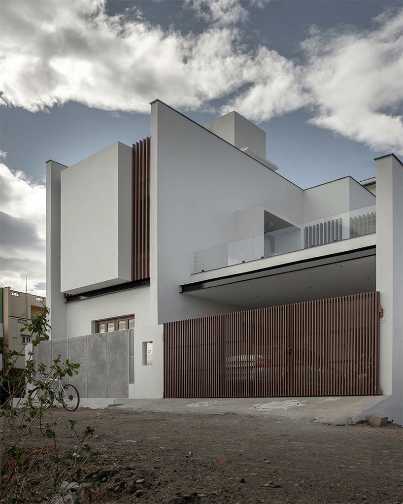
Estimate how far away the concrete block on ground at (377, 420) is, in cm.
871.9
